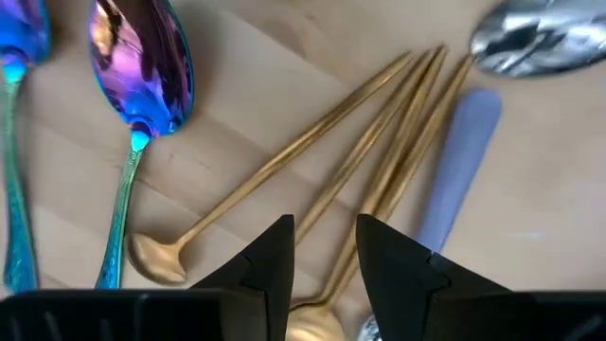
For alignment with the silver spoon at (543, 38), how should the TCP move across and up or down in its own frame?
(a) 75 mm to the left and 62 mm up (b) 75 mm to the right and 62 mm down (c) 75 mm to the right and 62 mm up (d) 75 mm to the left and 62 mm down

c

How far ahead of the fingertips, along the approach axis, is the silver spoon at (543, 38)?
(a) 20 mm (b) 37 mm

a

